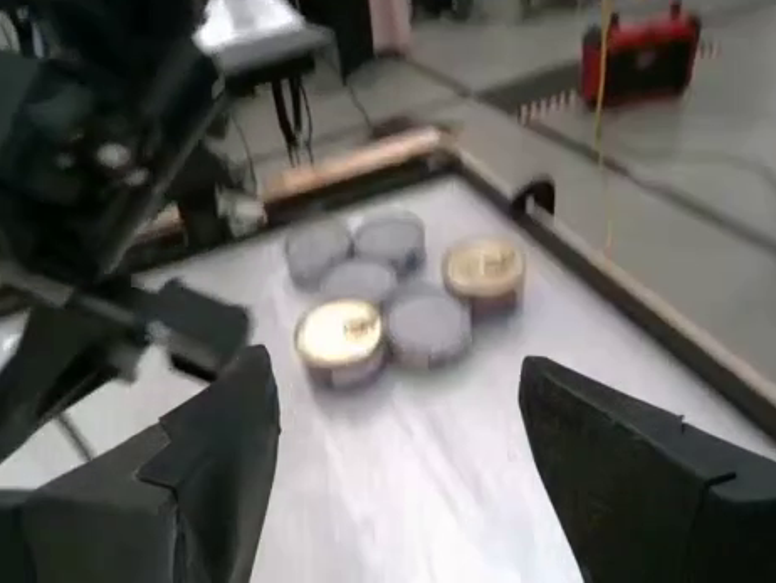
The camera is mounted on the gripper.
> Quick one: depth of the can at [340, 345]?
Estimated at 0.50 m.
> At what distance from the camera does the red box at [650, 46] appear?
It's roughly 2.56 m from the lens.
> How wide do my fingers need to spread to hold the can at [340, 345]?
Approximately 0.08 m.
